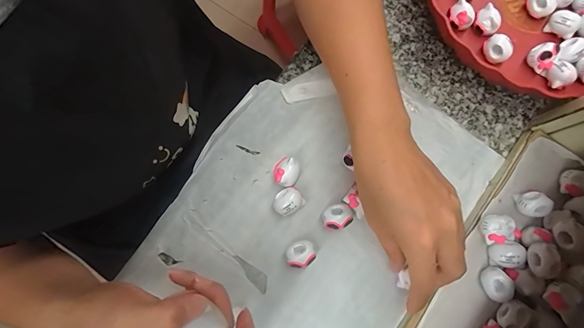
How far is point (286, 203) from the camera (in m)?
0.27
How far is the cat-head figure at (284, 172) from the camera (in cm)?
28.7
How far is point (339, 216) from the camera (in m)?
0.27
